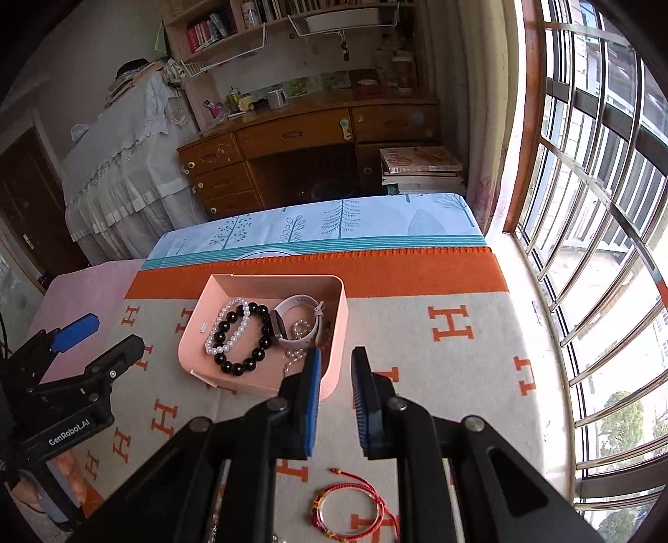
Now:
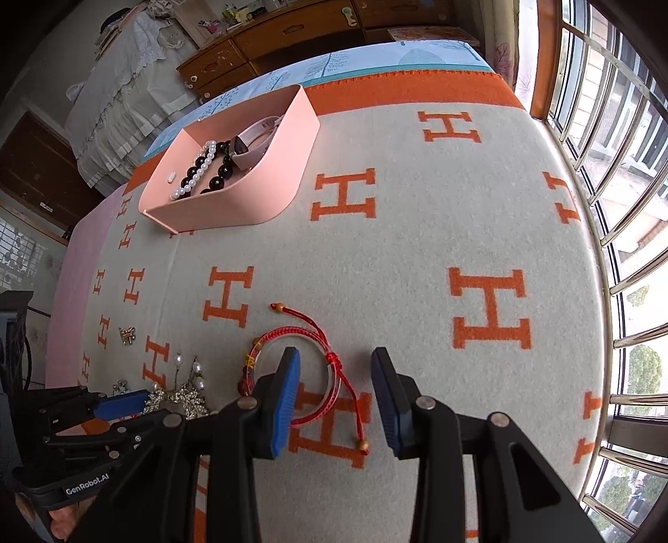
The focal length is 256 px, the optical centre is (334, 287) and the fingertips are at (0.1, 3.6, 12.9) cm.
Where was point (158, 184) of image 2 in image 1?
[193, 334]
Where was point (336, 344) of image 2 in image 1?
[380, 492]
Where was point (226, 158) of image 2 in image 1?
[266, 329]
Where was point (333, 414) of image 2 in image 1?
[379, 529]
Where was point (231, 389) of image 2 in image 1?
[298, 522]
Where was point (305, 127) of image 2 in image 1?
[343, 322]
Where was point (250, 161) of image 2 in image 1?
[294, 346]
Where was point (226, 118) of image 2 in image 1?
[261, 282]
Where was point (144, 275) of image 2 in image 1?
[177, 413]
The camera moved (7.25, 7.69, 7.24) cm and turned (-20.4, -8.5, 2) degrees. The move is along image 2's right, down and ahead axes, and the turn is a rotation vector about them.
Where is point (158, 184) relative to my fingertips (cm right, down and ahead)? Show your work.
Match in image 1: (193, 334)
Lens distortion: too large to triangulate
Depth ≈ 21.9 cm
Right of the camera ≈ -19.8 cm
Down from the camera ≈ -11.6 cm
From the fingertips = (right, down, depth) - fingertips = (-19.8, -11.6, 21.9) - (0.1, 3.6, 12.9) = (-19.9, -15.2, 9.0) cm
Is that point where the fingertips would close? no
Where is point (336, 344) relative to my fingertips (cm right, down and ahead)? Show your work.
Match in image 1: (380, 492)
Lens distortion: too large to triangulate
Depth ≈ 14.1 cm
Right of the camera = (x - centre x) · depth / focal length = (336 - 334) · 14.1 / 256 = 0.1 cm
Down from the camera = (y - centre y) · depth / focal length = (344 - 287) · 14.1 / 256 = 3.1 cm
From the fingertips = (right, down, depth) - fingertips = (0.1, 3.1, 14.1) - (0.1, 3.6, 12.9) = (0.0, -0.5, 1.2) cm
Is that point where the fingertips would close? maybe
